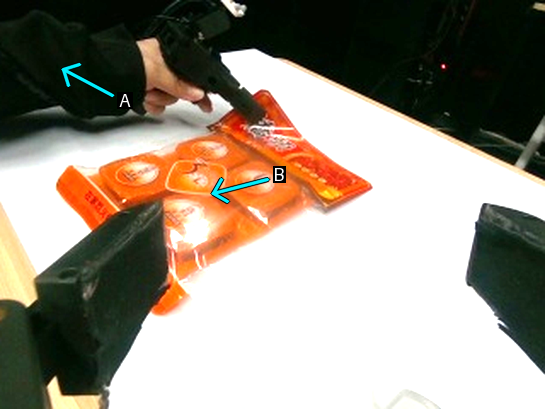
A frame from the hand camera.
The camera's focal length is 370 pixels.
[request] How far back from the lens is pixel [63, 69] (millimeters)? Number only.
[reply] 347
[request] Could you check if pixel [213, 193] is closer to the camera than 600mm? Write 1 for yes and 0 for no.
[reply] 1
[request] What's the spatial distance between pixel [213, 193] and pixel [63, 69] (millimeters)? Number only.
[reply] 187
